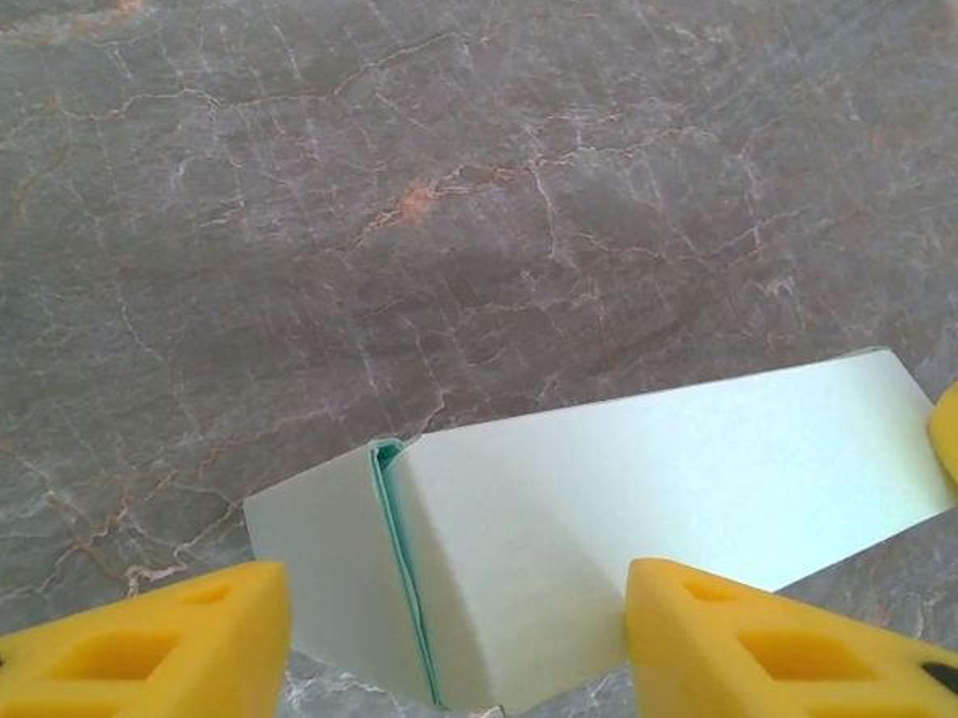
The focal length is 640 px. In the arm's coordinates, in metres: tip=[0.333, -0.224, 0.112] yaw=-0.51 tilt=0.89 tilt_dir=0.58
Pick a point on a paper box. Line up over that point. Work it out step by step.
Paper box: pixel (458, 558)
Spot straight below the gripper: (453, 592)
Error right in the picture ≈ -0.001 m
Error up in the picture ≈ 0.005 m
Picture right, in the arm's axes = (cos(yaw), sin(yaw)) = (cos(-0.51), sin(-0.51)) = (0.873, -0.488)
Picture up, in the arm's axes = (-sin(yaw), cos(yaw)) = (0.488, 0.873)
Move = error right × picture right + error up × picture up = -0.001 × (0.873, -0.488) + 0.005 × (0.488, 0.873) = (0.002, 0.005) m
Goal = tip + move = (0.333, -0.224) + (0.002, 0.005) = (0.335, -0.219) m
Distance to move = √(0.002² + 0.005²) = 0.005 m
Lined up already (within 0.02 m)? 0.005 < 0.02, so yes
